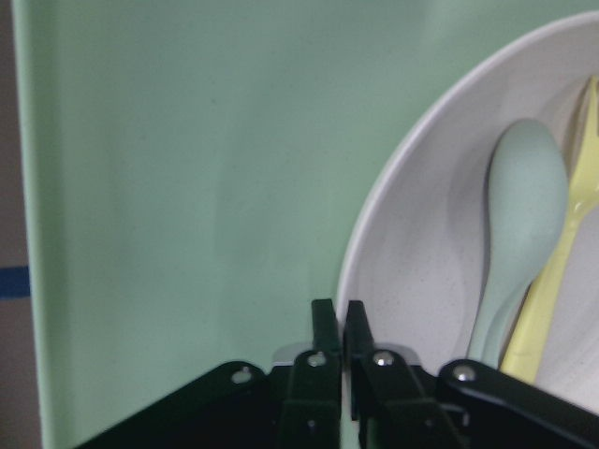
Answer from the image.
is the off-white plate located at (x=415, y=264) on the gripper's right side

Yes

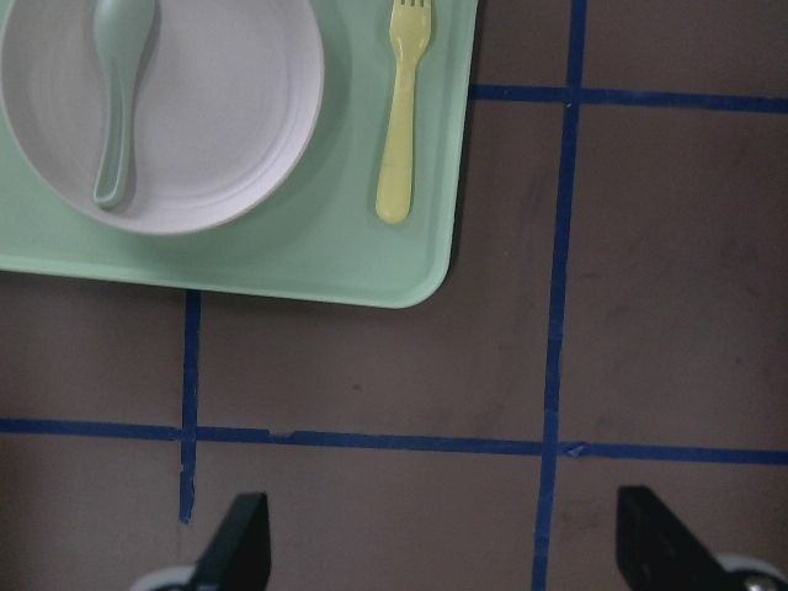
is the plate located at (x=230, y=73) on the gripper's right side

No

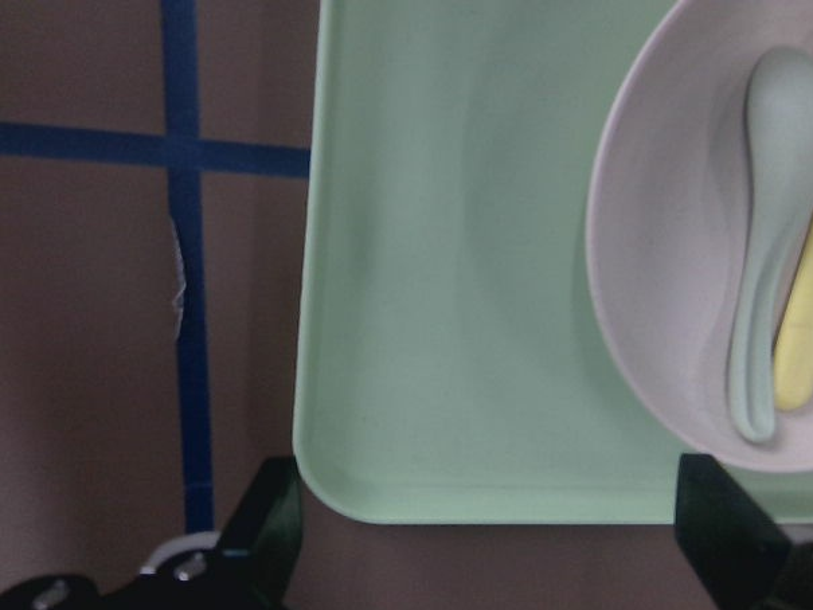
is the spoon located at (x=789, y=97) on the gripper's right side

Yes

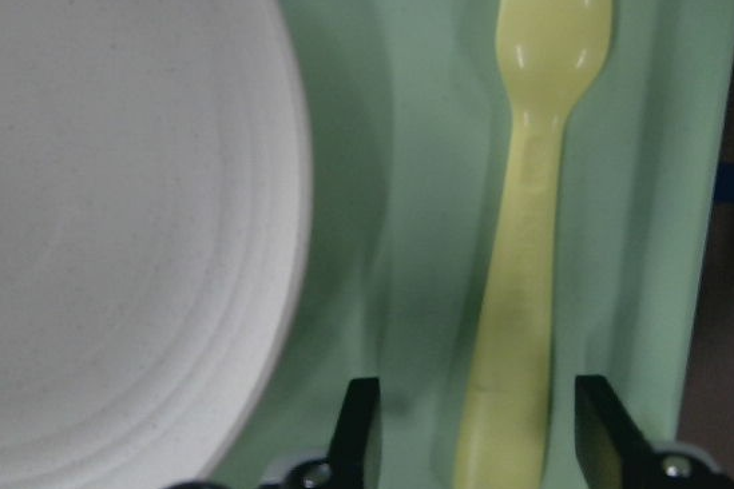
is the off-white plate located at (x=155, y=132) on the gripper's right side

No

